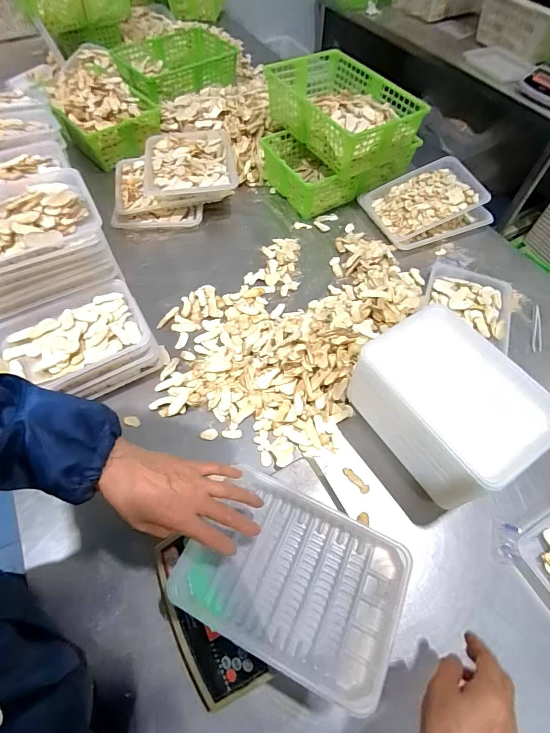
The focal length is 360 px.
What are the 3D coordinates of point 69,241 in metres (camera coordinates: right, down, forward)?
(-0.312, -0.189, 0.550)

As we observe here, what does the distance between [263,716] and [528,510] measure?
448mm

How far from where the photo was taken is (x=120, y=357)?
574mm

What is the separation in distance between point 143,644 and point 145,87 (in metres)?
1.307

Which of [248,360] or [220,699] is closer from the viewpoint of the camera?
[220,699]

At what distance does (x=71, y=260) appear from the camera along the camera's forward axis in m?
0.572

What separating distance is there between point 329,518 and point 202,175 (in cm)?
77.5

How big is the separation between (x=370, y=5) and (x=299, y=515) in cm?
218.8

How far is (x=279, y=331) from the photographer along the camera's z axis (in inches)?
26.43

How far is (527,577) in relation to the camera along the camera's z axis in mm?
494

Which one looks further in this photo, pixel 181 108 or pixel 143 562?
pixel 181 108

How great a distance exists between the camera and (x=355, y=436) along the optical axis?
1.973 feet

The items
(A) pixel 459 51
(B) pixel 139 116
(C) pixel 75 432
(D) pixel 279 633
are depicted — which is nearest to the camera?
(C) pixel 75 432

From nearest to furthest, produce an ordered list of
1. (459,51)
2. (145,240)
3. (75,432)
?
(75,432) < (145,240) < (459,51)

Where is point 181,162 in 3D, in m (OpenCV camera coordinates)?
(-0.214, -0.468, 0.833)

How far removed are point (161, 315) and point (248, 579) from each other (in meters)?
0.503

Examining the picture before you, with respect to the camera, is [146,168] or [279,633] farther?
[146,168]

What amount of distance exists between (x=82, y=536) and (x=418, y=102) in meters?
1.000

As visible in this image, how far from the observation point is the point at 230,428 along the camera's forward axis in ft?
1.979

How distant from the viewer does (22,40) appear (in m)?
1.397

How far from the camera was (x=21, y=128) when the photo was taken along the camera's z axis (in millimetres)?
722

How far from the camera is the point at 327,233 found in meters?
0.846

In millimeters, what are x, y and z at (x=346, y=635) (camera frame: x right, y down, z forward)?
(76, 288, 388)
